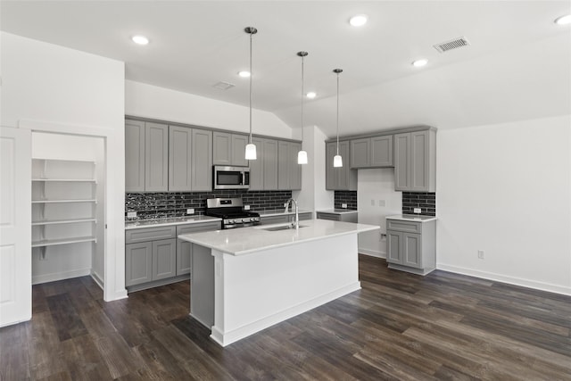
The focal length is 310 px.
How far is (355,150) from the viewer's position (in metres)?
6.12

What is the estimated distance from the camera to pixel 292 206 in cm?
674

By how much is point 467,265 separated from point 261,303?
143 inches

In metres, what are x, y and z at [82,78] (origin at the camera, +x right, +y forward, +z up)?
(-2.36, 3.65, 1.30)

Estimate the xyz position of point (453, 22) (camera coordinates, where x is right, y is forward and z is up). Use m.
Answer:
(1.56, 2.90, 1.56)

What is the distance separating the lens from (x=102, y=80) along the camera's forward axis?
3787 millimetres

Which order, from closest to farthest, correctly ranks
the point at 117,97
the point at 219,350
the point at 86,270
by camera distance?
the point at 219,350 < the point at 117,97 < the point at 86,270

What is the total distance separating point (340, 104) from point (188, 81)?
8.39 feet

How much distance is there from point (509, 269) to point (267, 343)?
386 cm

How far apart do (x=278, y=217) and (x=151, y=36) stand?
3.59 m

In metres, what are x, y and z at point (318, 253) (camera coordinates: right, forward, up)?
(0.40, 3.79, -0.77)

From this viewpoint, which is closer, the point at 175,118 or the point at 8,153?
the point at 8,153

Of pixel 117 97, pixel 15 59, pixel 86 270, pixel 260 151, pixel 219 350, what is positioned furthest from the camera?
pixel 260 151

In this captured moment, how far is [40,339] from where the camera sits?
2928 millimetres

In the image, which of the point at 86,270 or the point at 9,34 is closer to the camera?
the point at 9,34

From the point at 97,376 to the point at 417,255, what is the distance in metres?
4.38

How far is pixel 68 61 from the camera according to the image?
355cm

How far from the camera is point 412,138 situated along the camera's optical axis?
208 inches

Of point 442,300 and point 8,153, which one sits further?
point 442,300

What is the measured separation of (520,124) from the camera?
4418 mm

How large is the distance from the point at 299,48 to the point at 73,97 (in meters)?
2.64

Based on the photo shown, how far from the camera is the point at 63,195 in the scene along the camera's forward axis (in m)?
4.65

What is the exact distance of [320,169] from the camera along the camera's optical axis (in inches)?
263
